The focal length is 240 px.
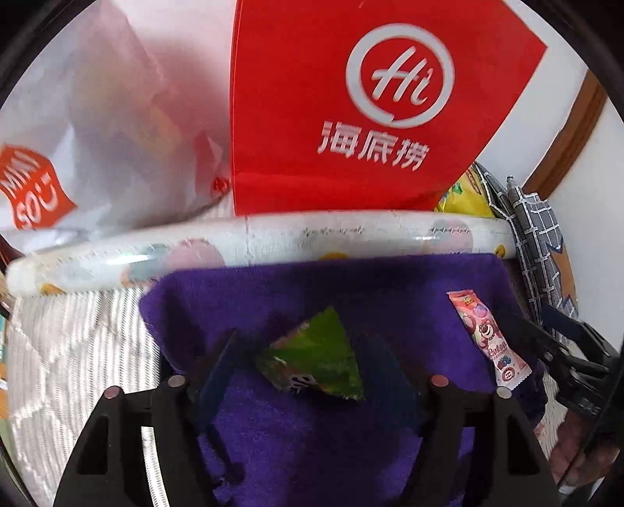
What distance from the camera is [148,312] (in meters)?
0.116

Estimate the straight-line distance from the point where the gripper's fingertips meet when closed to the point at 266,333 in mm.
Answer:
39

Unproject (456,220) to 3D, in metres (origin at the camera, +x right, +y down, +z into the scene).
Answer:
(0.156, -0.052, 0.212)

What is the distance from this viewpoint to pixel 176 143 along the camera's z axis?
145 mm

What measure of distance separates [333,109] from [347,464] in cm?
24.0

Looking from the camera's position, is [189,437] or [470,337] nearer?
[189,437]

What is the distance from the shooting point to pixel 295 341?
12.7cm

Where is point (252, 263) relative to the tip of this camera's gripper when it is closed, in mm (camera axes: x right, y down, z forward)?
(-35, -40, 21)

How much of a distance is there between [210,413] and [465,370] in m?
0.209

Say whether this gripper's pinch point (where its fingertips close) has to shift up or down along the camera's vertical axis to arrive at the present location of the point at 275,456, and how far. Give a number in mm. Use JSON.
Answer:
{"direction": "down", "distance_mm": 84}

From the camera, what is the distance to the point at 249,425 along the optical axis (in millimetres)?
126

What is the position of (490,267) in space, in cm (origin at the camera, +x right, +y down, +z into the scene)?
(20.6, -0.4, 21.3)

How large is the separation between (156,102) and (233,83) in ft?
0.201

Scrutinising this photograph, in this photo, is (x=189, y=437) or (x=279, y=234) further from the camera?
(x=279, y=234)

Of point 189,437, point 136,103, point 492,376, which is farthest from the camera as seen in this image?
point 492,376

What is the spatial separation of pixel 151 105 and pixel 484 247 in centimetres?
33.8

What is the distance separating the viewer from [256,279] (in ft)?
0.498

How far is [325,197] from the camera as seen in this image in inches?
8.00

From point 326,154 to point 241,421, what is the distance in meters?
0.197

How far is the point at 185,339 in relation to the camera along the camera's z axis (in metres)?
0.129

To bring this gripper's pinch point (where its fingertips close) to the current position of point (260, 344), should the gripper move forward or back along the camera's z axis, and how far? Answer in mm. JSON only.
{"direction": "forward", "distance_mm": 22}

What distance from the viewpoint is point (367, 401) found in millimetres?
146

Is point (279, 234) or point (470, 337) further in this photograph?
point (470, 337)

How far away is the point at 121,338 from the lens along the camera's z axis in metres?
0.138

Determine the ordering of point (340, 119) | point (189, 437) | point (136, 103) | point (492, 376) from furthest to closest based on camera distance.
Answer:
point (492, 376) > point (340, 119) > point (136, 103) > point (189, 437)

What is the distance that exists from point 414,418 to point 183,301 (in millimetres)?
137

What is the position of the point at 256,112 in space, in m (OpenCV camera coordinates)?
(-0.033, -0.104, 0.130)
